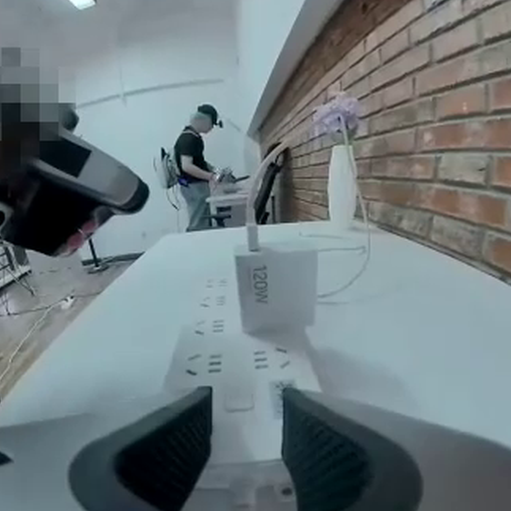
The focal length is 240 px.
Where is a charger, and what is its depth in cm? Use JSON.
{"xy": [274, 291], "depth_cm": 16.5}
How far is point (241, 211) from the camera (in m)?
2.177
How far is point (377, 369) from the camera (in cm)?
16.6
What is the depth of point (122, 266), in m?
2.745
